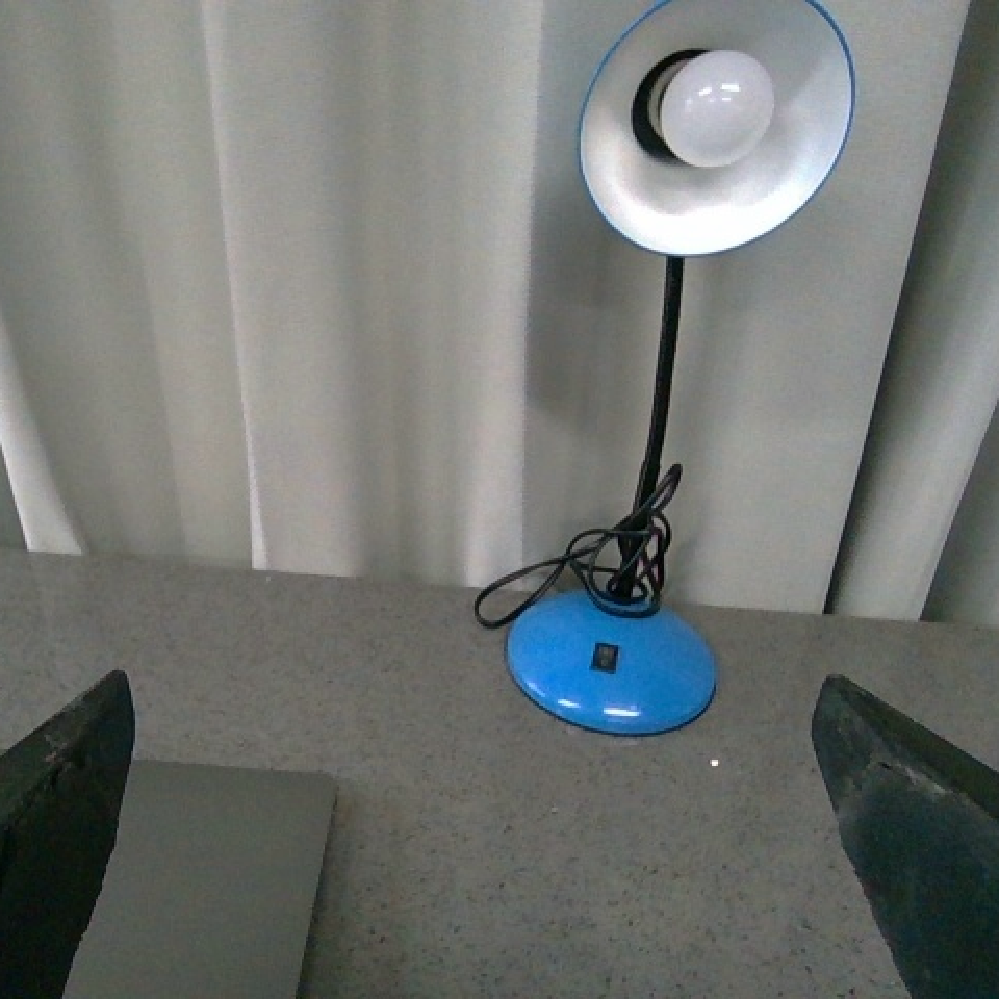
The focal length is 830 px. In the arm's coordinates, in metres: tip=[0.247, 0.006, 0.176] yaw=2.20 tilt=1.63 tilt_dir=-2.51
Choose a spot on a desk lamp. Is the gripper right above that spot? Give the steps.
Desk lamp: at (714, 125)
Where the gripper would land: below the image
Offset right in the image ≈ 0.133 m
Offset up in the image ≈ 0.316 m
Image right, in the arm's axes = (cos(yaw), sin(yaw)) = (cos(2.20), sin(2.20)) = (-0.589, 0.808)
Image up, in the arm's axes = (-sin(yaw), cos(yaw)) = (-0.808, -0.589)
Move = offset right × image right + offset up × image up = 0.133 × (-0.589, 0.808) + 0.316 × (-0.808, -0.589) = (-0.334, -0.079) m
Target = tip + move = (0.247, 0.006) + (-0.334, -0.079) = (-0.087, -0.073) m
Length of the move = √((-0.334)² + (-0.079)²) = 0.343 m
Lined up (within 0.02 m)? 0.343 ≥ 0.02, so no
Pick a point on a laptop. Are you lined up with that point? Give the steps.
Laptop: at (207, 904)
Where the gripper would land: below the image
Offset right in the image ≈ -0.102 m
Offset up in the image ≈ 0.188 m
Image right, in the arm's axes = (cos(yaw), sin(yaw)) = (cos(2.20), sin(2.20)) = (-0.589, 0.808)
Image up, in the arm's axes = (-sin(yaw), cos(yaw)) = (-0.808, -0.589)
Move = offset right × image right + offset up × image up = -0.102 × (-0.589, 0.808) + 0.188 × (-0.808, -0.589) = (-0.092, -0.193) m
Target = tip + move = (0.247, 0.006) + (-0.092, -0.193) = (0.155, -0.187) m
Length of the move = √((-0.092)² + (-0.193)²) = 0.214 m
Lined up (within 0.02 m)? 0.214 ≥ 0.02, so no
